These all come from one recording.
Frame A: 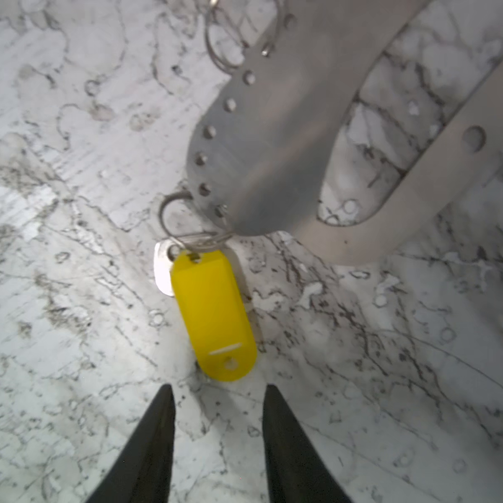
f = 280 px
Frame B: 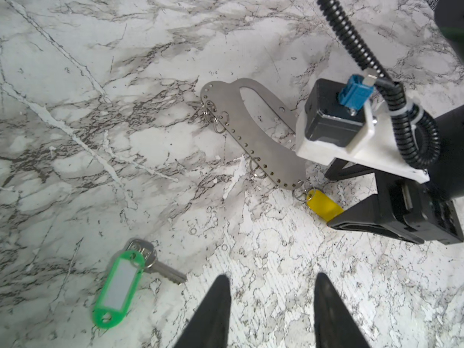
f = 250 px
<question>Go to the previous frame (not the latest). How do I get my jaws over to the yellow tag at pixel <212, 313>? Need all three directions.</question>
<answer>That's 1mm left, 22mm up and 15mm forward.</answer>
